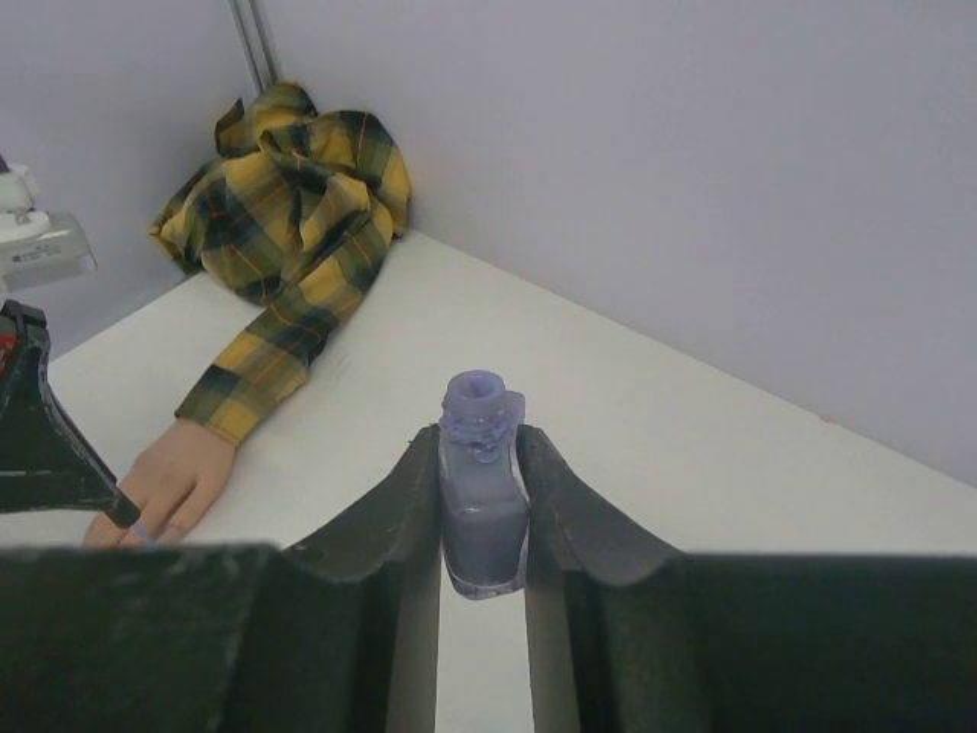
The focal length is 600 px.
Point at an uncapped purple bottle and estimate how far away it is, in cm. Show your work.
Position in the image: (483, 512)
Edge pixels: (479, 370), (489, 597)
Span in the image = √((489 - 479)² + (597 - 370)²) = 227 px
Actual span ≈ 4.5 cm
Distance = focal length · actual span / span in the image = 600 · 4.5 / 227 = 11.9 cm
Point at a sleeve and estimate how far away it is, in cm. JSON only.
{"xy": [298, 229], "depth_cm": 68.0}
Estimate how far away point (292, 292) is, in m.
0.638
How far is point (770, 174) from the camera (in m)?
0.459
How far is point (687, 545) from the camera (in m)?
0.476
